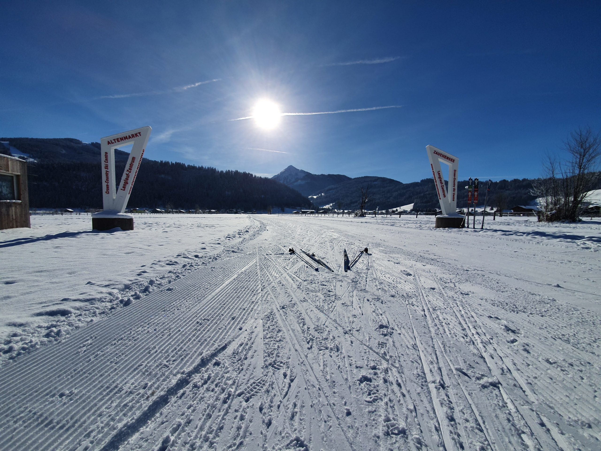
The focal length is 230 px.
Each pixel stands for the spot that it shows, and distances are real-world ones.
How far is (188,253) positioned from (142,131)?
467 inches

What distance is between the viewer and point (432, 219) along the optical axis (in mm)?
35312

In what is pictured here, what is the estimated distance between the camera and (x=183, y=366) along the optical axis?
2.24 meters

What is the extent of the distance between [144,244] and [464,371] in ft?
31.6

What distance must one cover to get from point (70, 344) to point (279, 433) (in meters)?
2.54

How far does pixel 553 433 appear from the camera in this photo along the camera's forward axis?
1605 millimetres

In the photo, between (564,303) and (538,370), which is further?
(564,303)

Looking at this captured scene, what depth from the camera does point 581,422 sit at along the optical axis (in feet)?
5.56

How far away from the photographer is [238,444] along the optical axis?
60.6 inches

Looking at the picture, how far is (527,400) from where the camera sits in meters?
1.88

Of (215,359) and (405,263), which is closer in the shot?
(215,359)

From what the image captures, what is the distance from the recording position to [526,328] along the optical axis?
2.93m

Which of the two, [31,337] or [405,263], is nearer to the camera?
[31,337]

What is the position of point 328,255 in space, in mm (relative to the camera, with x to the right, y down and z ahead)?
(884, 936, 7395)

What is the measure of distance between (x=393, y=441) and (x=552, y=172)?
105 ft

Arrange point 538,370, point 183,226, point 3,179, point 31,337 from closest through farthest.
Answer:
point 538,370 → point 31,337 → point 3,179 → point 183,226

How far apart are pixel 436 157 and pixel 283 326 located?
66.8ft

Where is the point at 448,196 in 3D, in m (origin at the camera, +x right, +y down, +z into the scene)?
(11.71, -2.26, 18.59)

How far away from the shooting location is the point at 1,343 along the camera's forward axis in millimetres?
2486

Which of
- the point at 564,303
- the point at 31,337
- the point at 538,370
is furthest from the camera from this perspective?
the point at 564,303

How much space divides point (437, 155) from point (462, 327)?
19.3 meters

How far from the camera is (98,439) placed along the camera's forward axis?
60.4 inches

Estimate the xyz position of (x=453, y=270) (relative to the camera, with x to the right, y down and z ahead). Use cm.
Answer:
(362, 106, 557)
